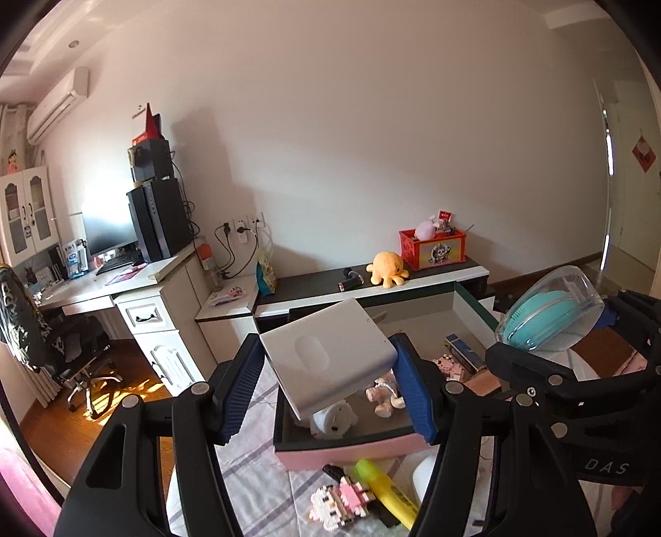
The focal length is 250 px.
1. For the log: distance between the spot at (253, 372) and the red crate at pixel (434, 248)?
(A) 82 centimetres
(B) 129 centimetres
B
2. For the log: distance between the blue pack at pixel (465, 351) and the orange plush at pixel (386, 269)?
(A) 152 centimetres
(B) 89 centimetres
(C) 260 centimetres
B
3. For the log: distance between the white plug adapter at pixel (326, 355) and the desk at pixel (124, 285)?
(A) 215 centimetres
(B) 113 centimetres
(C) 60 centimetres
B
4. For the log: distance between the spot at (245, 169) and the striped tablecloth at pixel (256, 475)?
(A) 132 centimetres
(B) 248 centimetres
A
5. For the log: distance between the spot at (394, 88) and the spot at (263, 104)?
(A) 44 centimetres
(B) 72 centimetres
B
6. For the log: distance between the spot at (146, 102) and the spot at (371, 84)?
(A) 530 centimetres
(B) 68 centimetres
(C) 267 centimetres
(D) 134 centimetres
D
